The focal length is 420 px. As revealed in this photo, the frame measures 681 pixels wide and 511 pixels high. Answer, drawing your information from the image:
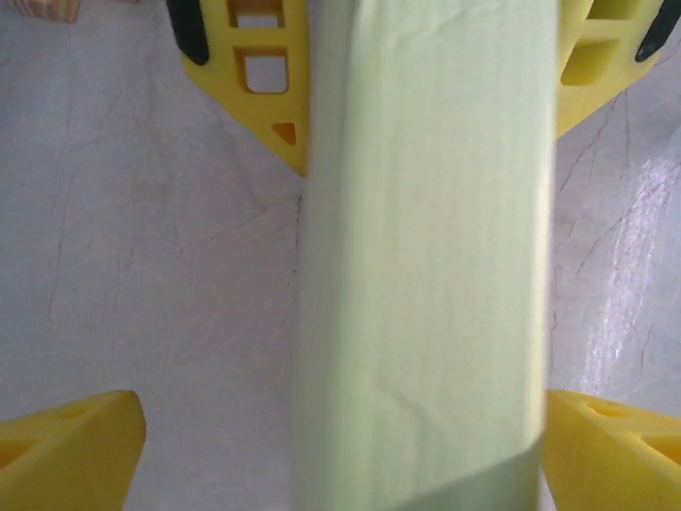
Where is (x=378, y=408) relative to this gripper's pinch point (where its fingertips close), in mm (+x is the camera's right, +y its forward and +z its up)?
(7, -19, 9)

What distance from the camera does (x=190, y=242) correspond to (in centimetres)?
18.6

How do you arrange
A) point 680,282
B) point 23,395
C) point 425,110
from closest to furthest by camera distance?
point 425,110 → point 680,282 → point 23,395

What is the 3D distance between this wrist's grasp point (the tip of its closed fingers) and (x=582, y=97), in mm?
91

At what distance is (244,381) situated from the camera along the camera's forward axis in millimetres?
179

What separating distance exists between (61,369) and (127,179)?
0.093 meters

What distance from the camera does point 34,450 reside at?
0.066 metres

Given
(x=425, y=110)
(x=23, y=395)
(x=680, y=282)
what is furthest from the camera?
(x=23, y=395)

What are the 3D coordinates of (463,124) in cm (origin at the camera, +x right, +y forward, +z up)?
(2.3, 7.4, 2.4)

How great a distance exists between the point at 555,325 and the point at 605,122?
8.4 cm

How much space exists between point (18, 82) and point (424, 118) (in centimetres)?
22.1

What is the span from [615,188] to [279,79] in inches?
5.80

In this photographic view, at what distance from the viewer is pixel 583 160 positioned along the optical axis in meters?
0.167

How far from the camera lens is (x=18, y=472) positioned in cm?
6.0

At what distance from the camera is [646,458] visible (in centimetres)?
6.3

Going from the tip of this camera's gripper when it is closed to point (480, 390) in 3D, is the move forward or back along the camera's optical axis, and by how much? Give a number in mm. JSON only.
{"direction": "back", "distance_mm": 18}

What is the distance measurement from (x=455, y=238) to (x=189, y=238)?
0.465 feet

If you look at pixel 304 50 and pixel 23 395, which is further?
pixel 23 395

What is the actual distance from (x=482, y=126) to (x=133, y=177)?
0.167 metres

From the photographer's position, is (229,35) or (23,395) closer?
(229,35)

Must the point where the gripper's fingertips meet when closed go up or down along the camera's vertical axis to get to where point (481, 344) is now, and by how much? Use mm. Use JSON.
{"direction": "up", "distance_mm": 20}

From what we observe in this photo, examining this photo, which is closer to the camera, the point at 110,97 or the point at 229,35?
the point at 229,35

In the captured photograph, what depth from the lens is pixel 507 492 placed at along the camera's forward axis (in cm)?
7.4

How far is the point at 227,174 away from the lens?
0.609 ft

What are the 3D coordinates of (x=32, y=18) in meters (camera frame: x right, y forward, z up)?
(-0.147, 0.202, 0.116)

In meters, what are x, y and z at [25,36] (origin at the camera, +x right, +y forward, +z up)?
(-0.151, 0.202, 0.107)

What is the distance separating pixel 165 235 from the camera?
0.615ft
